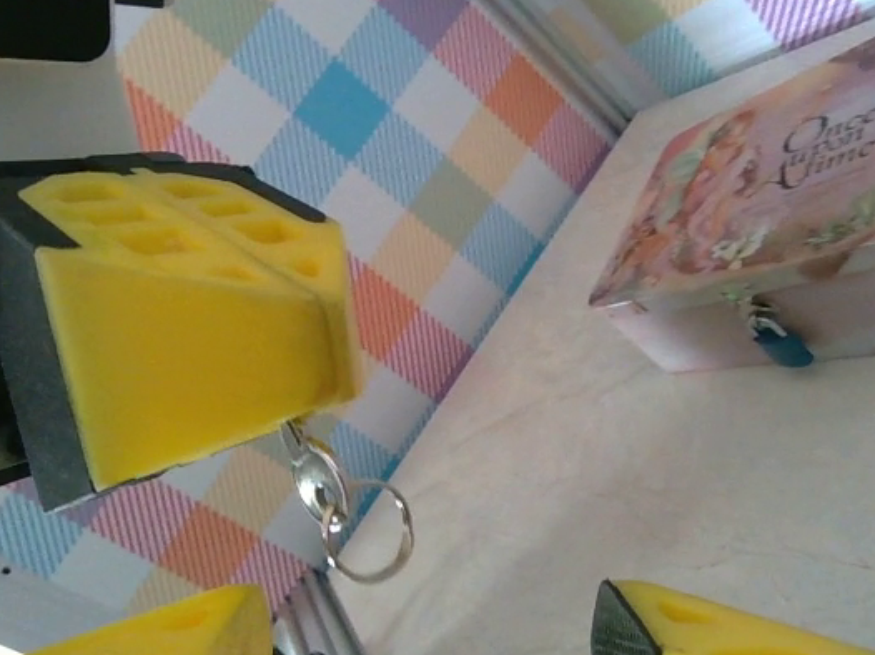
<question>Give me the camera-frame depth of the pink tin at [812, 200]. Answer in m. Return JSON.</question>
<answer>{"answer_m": 0.349}</answer>
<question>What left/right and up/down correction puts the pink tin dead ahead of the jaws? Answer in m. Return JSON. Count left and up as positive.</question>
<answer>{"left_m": -0.208, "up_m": 0.000}</answer>
